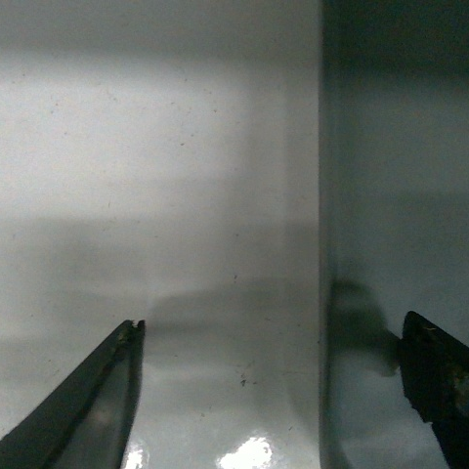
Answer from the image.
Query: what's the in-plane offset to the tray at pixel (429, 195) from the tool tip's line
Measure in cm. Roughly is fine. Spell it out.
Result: right five centimetres, up three centimetres
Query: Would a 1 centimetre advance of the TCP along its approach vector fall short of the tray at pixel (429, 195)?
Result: yes
